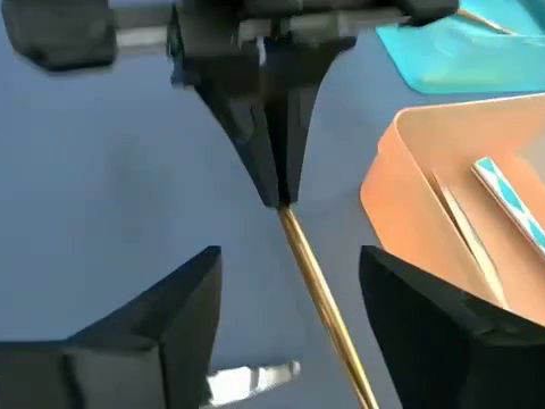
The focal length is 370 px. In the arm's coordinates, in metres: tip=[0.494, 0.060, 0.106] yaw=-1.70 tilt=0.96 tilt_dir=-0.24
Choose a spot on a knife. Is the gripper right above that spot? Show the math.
Knife: at (235, 384)
Where the gripper would land: (255, 348)
Offset right in the picture ≈ -0.010 m
Offset up in the picture ≈ -0.018 m
Picture right, in the arm's axes = (cos(yaw), sin(yaw)) = (cos(-1.70), sin(-1.70)) = (-0.129, -0.992)
Picture up, in the arm's axes = (-sin(yaw), cos(yaw)) = (0.992, -0.129)
Move = offset right × picture right + offset up × picture up = -0.010 × (-0.129, -0.992) + (-0.018) × (0.992, -0.129) = (-0.017, 0.012) m
Goal = tip + move = (0.494, 0.060) + (-0.017, 0.012) = (0.477, 0.072) m
Length of the move = √((-0.017)² + 0.012²) = 0.021 m
Lined up (within 0.02 m)? 0.021 ≥ 0.02, so no
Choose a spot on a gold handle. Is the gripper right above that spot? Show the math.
Gold handle: at (291, 227)
Where the gripper would land: (255, 348)
Offset right in the picture ≈ 0.009 m
Offset up in the picture ≈ 0.040 m
Picture right, in the arm's axes = (cos(yaw), sin(yaw)) = (cos(-1.70), sin(-1.70)) = (-0.129, -0.992)
Picture up, in the arm's axes = (-sin(yaw), cos(yaw)) = (0.992, -0.129)
Move = offset right × picture right + offset up × picture up = 0.009 × (-0.129, -0.992) + 0.040 × (0.992, -0.129) = (0.039, -0.014) m
Goal = tip + move = (0.494, 0.060) + (0.039, -0.014) = (0.533, 0.046) m
Length of the move = √(0.039² + (-0.014)²) = 0.041 m
Lined up (within 0.02 m)? 0.041 ≥ 0.02, so no
